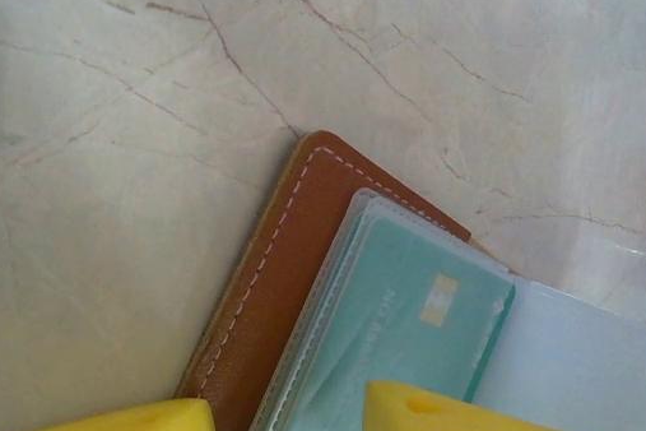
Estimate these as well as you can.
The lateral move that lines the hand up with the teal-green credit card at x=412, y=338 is 32 mm right.
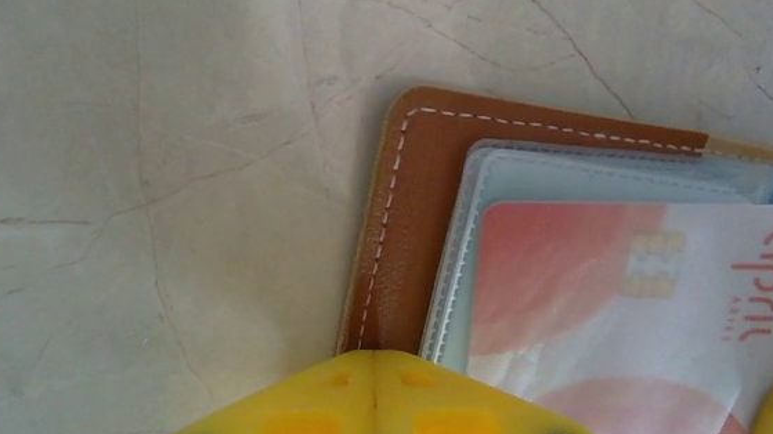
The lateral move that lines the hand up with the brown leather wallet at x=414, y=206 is 6 mm right.
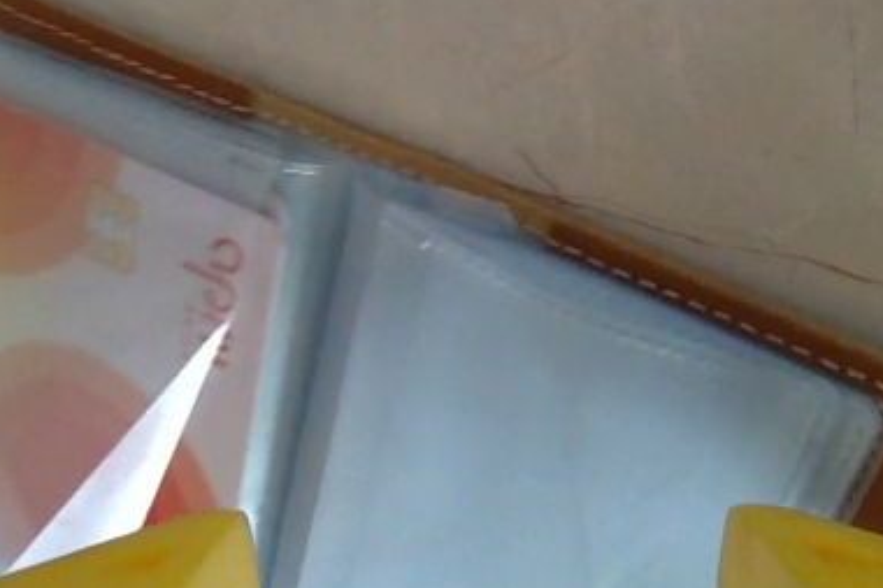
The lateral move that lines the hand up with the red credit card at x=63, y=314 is 62 mm left.
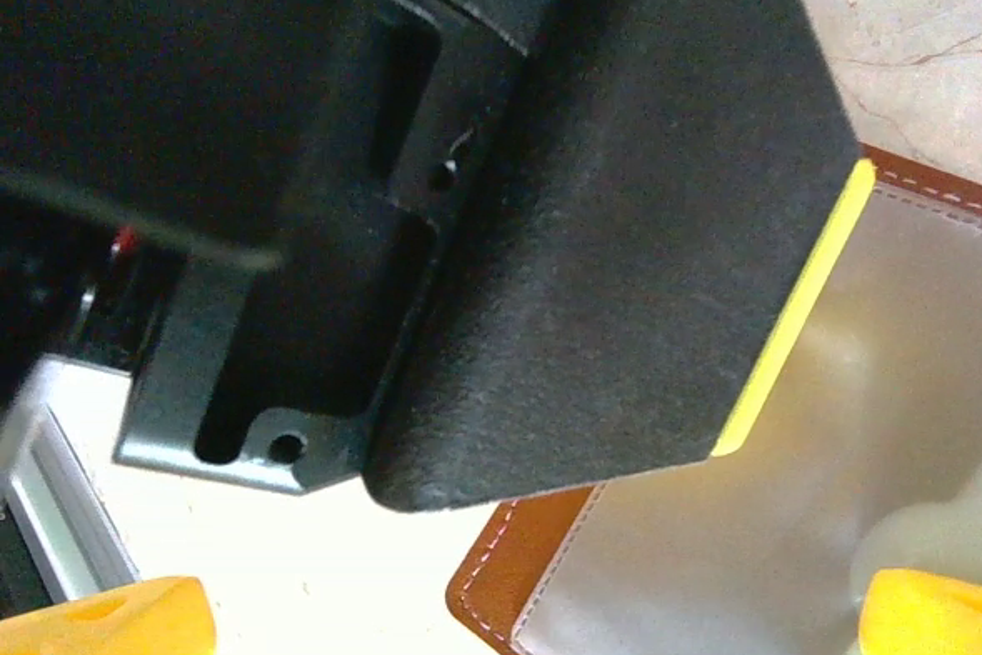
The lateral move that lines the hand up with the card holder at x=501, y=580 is 7 mm left.
